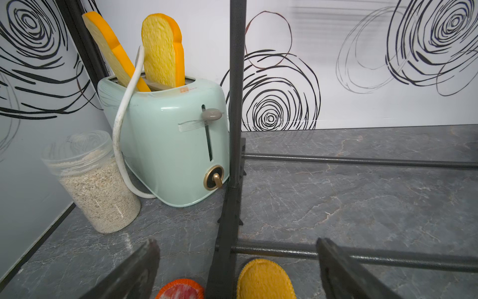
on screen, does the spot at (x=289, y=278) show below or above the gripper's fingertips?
below
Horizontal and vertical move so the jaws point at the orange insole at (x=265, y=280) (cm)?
right: 3.1; down: 11.5
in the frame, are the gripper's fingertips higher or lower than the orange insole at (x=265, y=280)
higher
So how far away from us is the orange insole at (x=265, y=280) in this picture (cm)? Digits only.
18.5
